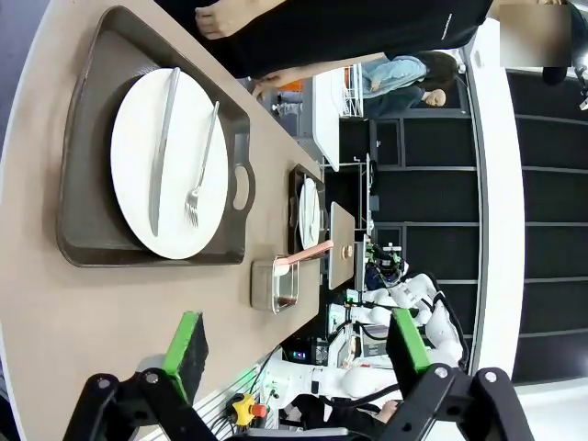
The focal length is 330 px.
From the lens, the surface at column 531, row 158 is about 12.7 feet away.
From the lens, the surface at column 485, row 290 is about 12.9 feet away.
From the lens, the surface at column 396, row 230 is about 15.4 feet away.
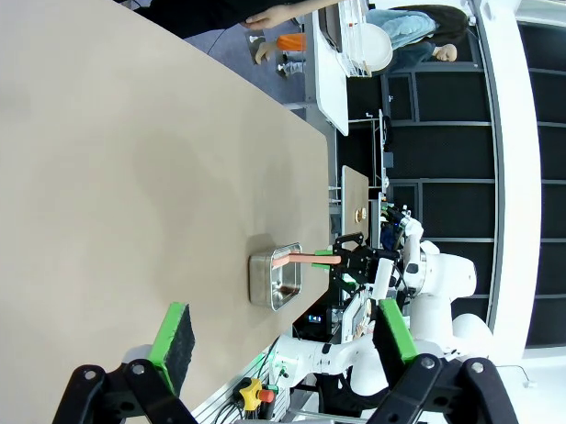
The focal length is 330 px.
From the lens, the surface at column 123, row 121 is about 1.2 feet away.
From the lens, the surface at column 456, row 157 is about 13.7 feet away.
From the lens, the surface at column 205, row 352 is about 1.7 feet away.
